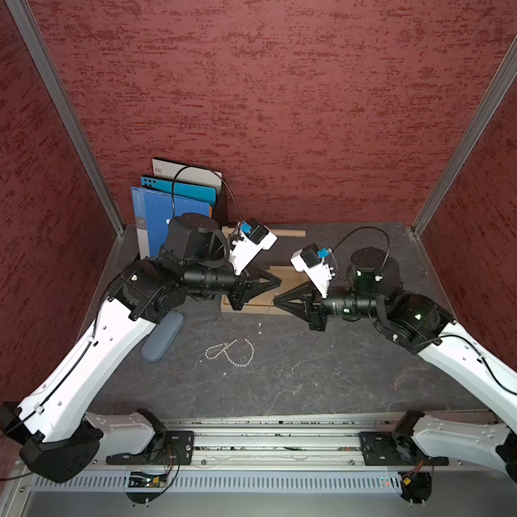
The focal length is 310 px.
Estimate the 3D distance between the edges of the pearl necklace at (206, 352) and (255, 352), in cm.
14.5
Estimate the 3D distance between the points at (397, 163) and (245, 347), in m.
0.783
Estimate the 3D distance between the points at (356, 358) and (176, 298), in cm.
66.2
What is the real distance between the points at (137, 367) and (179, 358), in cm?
11.6
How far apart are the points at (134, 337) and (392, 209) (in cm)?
108.8
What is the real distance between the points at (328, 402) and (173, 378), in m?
0.425
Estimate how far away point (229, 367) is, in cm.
88.3
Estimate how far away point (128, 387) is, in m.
0.847
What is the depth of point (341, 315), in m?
0.551
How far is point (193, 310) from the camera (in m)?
1.002
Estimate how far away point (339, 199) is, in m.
1.171
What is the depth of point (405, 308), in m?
0.493
